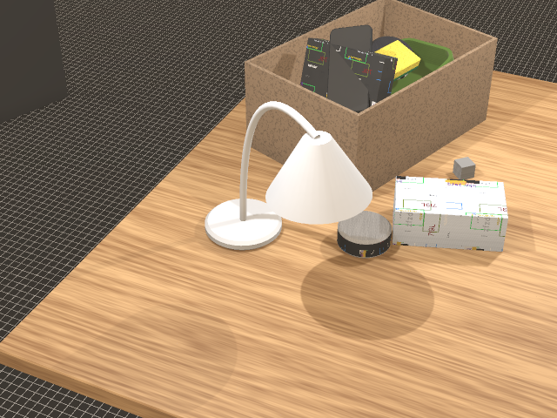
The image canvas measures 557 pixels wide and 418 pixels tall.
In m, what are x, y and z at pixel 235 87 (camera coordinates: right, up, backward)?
(-0.153, 0.431, -3.431)

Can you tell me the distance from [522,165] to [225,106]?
174.9cm

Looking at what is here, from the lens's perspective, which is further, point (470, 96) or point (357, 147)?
point (470, 96)

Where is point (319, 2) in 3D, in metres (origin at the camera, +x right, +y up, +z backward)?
(0.172, 0.858, -4.010)

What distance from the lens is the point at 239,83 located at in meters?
3.457

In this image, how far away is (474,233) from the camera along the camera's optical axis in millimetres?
1498

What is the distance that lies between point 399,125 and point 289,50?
25.9 centimetres

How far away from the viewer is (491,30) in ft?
12.430

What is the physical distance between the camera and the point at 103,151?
309.5cm

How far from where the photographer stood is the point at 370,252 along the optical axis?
1491 millimetres

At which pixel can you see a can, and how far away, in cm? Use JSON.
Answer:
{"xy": [365, 235], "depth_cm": 149.1}

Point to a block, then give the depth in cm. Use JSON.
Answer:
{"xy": [464, 168], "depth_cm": 165.8}

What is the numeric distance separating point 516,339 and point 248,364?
0.378 metres

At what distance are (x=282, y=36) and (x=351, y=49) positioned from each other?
7.109 ft

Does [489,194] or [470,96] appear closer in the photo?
[489,194]

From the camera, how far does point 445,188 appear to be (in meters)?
1.537

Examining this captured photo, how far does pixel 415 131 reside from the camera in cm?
166.5

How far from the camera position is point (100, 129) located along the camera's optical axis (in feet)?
10.520

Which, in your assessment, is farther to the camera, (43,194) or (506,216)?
(43,194)
